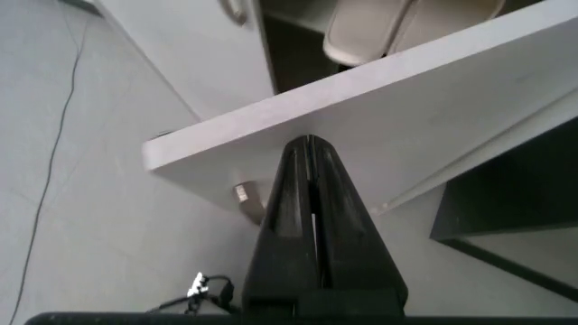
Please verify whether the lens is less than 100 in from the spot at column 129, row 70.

Yes

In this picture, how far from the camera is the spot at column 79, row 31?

1270 mm

